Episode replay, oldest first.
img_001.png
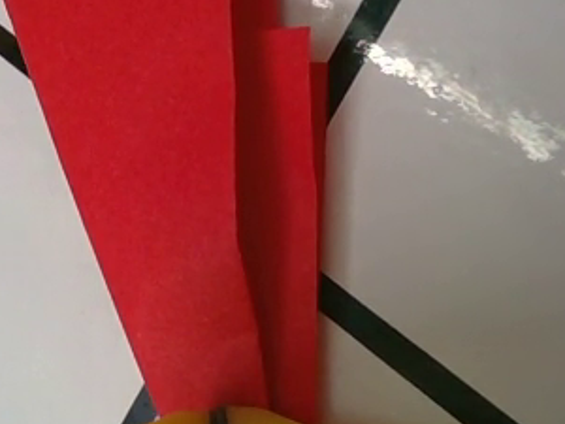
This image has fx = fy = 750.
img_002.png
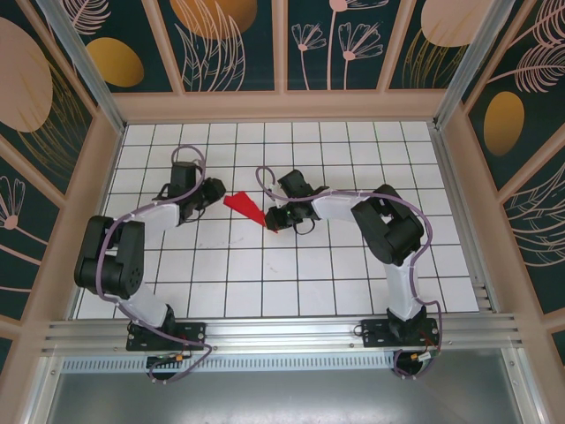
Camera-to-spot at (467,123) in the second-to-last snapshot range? 81mm
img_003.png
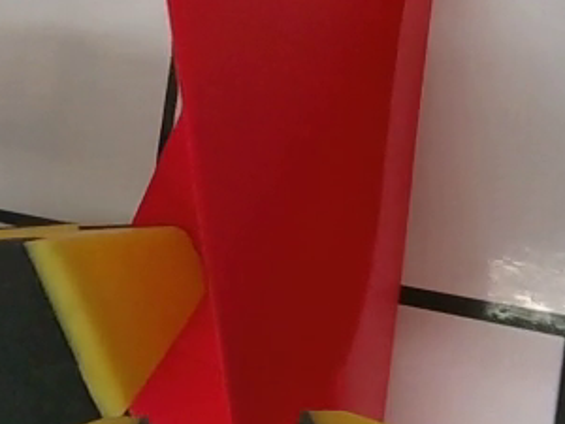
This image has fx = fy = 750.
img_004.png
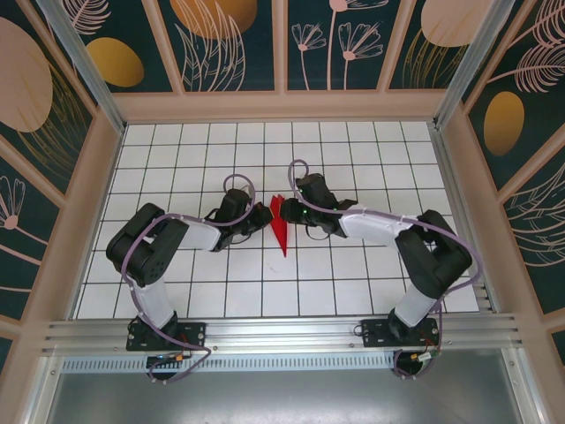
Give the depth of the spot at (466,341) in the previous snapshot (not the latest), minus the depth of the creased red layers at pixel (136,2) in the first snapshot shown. 59mm
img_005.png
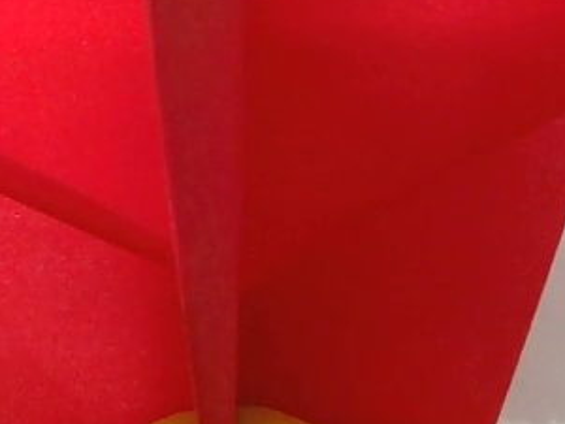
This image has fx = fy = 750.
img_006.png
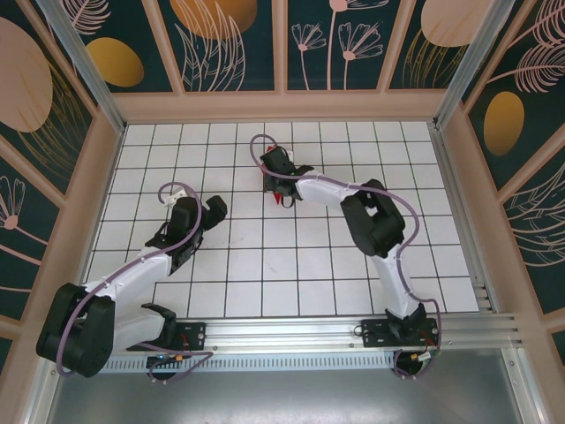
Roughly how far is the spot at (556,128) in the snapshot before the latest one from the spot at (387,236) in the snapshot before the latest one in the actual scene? 26mm
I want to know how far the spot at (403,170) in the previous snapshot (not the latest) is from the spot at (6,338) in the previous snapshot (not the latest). 55mm
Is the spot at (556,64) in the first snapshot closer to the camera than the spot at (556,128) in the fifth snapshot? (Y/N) Y
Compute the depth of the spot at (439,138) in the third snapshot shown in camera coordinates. 157mm
